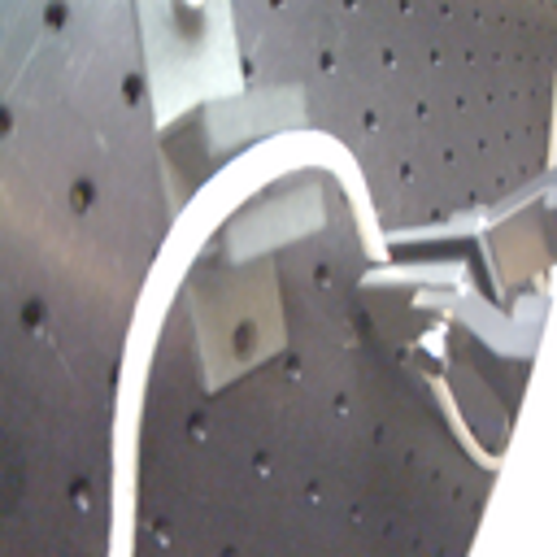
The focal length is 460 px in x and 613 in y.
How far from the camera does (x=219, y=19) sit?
11.8 cm

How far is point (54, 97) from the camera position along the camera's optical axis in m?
0.094

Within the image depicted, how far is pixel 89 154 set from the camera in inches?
3.94

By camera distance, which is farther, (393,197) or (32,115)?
(393,197)

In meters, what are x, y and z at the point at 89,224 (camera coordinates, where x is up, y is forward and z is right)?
(0.010, 0.101, -0.045)

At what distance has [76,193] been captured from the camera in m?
0.108

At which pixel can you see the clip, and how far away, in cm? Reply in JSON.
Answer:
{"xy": [276, 224], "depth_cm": 10.0}

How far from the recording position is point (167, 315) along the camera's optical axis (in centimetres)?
11.3

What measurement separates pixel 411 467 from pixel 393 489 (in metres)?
0.012

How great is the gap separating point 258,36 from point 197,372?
75 mm

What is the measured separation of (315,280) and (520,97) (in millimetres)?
187

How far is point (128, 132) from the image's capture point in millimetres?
106

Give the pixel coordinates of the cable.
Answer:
[193,241]

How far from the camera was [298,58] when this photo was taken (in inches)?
5.47

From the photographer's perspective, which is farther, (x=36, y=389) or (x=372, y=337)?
(x=372, y=337)

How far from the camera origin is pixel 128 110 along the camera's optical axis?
10.6 cm

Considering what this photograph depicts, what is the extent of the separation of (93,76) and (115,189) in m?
0.022

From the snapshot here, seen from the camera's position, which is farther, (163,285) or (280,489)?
(280,489)

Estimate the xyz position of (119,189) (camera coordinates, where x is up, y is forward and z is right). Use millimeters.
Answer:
(17, 105, -39)
